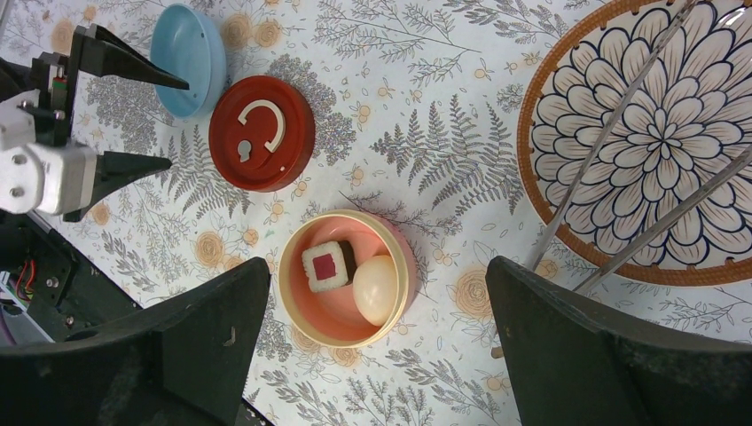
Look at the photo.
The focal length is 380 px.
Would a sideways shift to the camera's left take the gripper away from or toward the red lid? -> toward
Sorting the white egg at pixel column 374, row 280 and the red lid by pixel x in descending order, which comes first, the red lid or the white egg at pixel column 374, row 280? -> the white egg
